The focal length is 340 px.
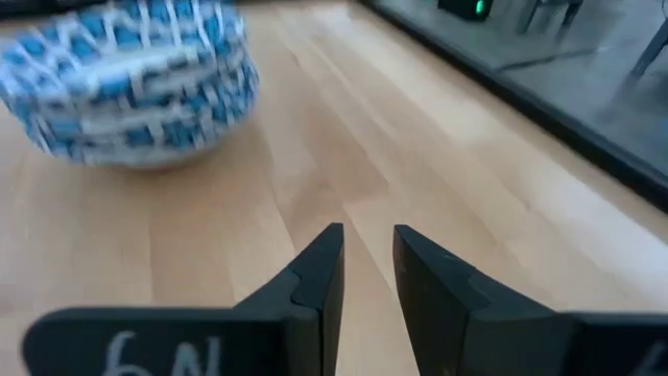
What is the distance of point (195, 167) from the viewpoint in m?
0.30

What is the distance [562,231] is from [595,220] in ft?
0.12

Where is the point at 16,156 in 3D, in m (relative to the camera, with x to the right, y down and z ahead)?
(-0.283, -0.028, 0.297)

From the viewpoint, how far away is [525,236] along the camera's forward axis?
25.9 centimetres

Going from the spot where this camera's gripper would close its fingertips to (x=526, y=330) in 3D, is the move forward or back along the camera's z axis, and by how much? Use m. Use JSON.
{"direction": "back", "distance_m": 0.064}

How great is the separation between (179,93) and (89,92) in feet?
0.17

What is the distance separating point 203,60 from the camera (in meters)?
0.23

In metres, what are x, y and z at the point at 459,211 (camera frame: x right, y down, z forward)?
(0.103, 0.019, 0.275)

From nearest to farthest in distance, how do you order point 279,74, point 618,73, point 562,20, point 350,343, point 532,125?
point 350,343, point 532,125, point 279,74, point 618,73, point 562,20

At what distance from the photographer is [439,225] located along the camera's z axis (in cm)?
26.3

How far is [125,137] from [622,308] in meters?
0.35

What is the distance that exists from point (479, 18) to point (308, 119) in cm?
363.5

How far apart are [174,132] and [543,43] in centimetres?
361.7

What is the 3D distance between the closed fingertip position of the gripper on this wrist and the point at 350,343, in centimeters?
11.3

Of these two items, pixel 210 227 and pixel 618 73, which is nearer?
pixel 210 227

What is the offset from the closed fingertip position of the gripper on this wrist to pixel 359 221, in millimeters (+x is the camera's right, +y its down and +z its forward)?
(10, 8, 153)

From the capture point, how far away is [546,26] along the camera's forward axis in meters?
3.29

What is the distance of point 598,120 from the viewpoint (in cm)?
211.9

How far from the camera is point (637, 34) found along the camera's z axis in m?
3.22

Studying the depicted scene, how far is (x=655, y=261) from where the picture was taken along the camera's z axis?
0.809 ft

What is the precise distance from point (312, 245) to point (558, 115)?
0.37 metres

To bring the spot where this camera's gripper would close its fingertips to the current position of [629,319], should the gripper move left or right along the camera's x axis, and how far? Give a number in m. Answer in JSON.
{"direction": "right", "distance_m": 0.020}

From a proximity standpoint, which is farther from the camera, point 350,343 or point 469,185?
point 469,185

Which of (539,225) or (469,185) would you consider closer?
(539,225)

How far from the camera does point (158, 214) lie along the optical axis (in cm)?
25.8

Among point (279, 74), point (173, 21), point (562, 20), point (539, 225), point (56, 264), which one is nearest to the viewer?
point (56, 264)

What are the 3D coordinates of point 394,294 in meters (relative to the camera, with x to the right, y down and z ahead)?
(0.040, 0.069, 0.220)
